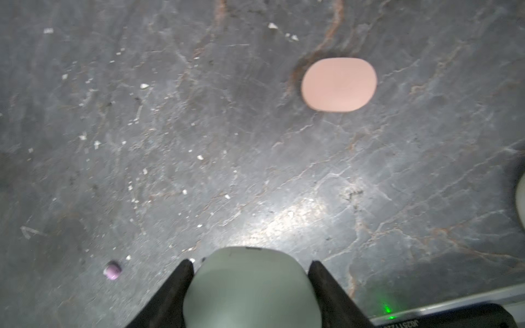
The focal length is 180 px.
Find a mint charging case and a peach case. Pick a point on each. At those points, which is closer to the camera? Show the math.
Mint charging case: at (249, 286), depth ≈ 7.4 cm
Peach case: at (338, 85), depth ≈ 15.7 cm
Depths: 7.4 < 15.7
Closer to the camera: mint charging case
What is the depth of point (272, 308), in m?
0.072
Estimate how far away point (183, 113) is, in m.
0.220
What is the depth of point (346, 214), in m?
0.202
